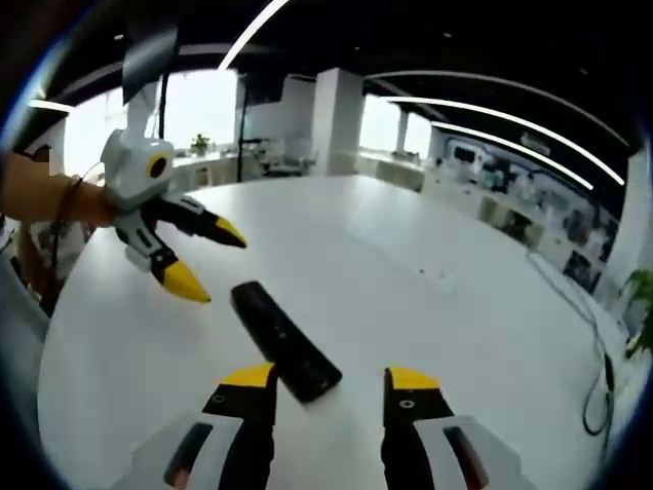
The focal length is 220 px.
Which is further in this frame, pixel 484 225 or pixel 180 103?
pixel 180 103

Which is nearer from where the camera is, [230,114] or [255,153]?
[255,153]

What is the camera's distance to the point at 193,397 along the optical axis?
0.394 feet

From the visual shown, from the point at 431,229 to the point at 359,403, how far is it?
47.1cm

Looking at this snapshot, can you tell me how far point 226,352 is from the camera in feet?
0.551

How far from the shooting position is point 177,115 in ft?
7.398

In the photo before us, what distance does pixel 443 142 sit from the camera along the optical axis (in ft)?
13.713

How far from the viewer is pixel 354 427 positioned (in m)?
0.120

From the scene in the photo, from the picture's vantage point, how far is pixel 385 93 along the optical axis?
379.6 centimetres

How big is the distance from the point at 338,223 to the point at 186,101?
3561mm

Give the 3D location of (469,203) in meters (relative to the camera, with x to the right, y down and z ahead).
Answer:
(1.540, -0.474, 1.955)

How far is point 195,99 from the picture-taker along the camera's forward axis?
2.324m

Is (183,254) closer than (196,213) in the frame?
No

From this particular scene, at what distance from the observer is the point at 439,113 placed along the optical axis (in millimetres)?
3917

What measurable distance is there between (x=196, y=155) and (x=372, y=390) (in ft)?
9.796

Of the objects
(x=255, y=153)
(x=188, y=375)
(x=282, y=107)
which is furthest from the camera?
(x=282, y=107)

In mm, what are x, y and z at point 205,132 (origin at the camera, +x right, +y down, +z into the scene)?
(-1853, -1791, 2663)

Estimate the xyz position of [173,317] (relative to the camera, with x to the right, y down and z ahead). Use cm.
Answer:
(-17.3, 7.8, 18.9)

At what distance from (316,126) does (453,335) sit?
408.9 centimetres

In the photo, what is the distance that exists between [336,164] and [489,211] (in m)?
2.532

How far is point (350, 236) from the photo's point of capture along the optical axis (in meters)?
0.409

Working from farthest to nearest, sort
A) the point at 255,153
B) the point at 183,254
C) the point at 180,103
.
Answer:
the point at 180,103, the point at 255,153, the point at 183,254
